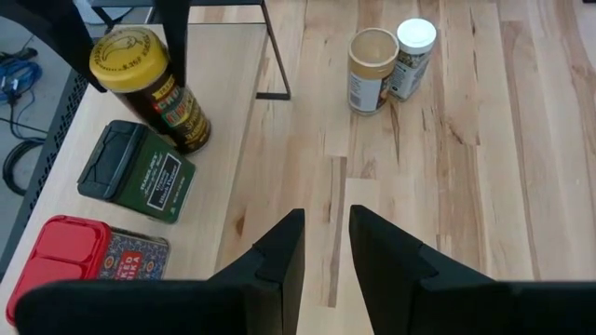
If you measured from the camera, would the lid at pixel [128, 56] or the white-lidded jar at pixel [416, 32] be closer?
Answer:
the lid
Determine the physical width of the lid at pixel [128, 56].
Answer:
47 millimetres
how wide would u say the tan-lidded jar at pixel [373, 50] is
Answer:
52 millimetres
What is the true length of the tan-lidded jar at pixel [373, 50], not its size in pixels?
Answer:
114 millimetres
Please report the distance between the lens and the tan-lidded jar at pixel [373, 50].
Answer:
353 millimetres
